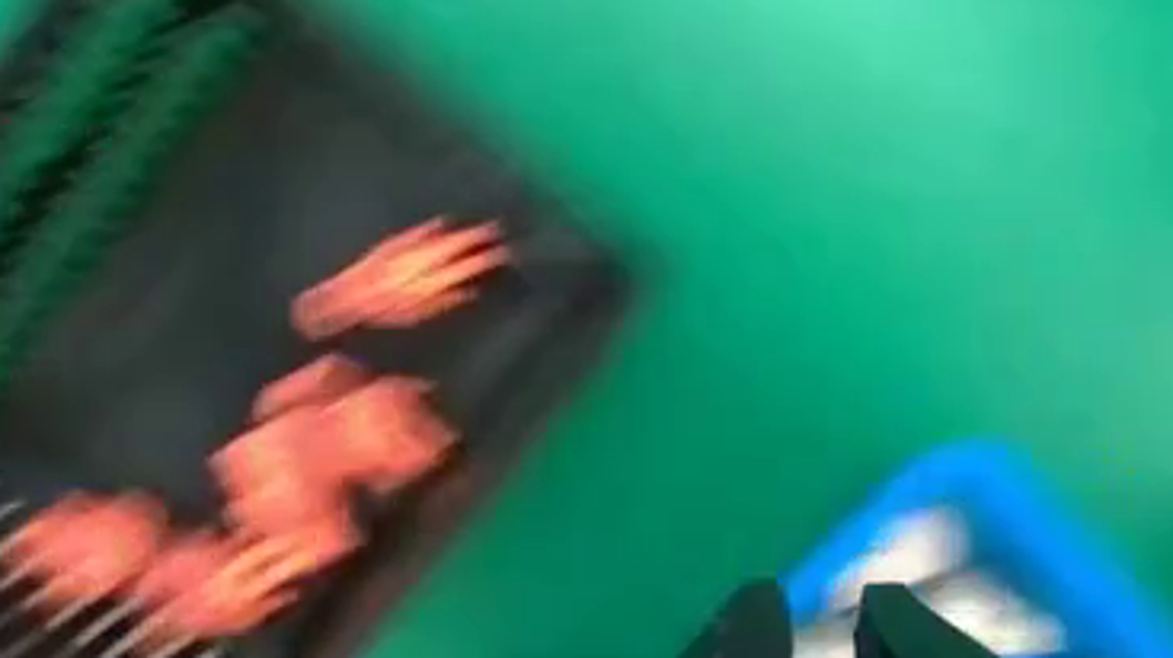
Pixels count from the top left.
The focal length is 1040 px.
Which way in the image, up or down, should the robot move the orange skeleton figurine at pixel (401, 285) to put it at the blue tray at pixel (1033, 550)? down
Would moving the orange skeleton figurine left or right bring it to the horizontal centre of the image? right
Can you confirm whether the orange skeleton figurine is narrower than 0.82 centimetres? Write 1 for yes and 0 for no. 0
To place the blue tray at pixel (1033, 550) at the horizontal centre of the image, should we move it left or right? left
